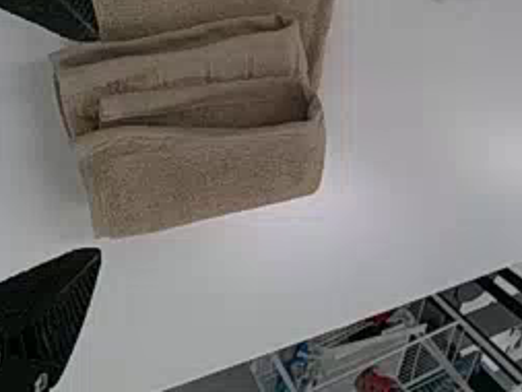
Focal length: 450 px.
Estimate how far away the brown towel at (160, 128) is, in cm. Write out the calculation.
Real size ≈ 15.7 cm
Endpoints: (76, 148), (313, 93)
Size in the image = sqrt((313 - 76)^2 + (148 - 93)^2) = 243 px
Depth = focal length * real size / size in the image = 450 * 15.7 / 243 = 29.1 cm
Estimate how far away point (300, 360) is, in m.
1.54
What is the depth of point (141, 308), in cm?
38.6
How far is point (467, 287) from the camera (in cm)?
229.0
